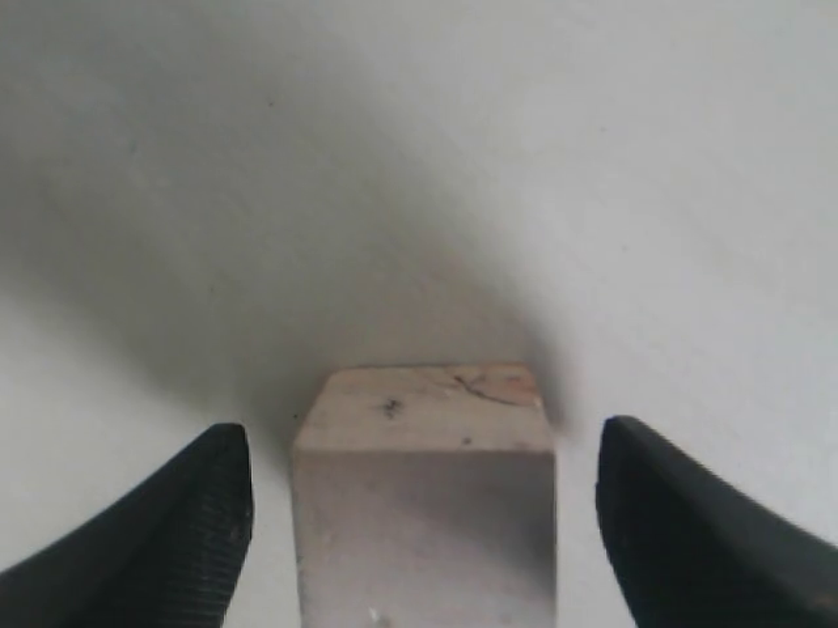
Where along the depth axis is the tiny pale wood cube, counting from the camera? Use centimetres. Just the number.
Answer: 9.9
